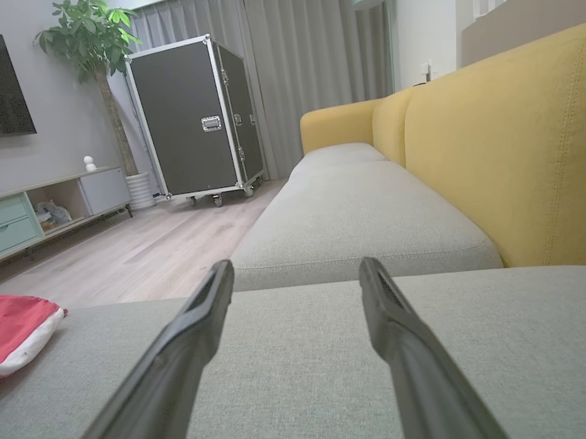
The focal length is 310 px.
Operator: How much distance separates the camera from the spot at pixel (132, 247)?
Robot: 6.7ft
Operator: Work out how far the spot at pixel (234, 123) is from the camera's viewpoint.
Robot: 8.7ft
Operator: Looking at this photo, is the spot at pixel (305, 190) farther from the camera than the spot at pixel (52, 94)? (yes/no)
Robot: no
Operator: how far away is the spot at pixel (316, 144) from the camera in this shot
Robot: 9.1ft
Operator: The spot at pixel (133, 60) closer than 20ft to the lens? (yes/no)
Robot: yes
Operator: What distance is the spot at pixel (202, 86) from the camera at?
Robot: 8.1ft
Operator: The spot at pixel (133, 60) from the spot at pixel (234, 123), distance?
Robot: 2.9ft
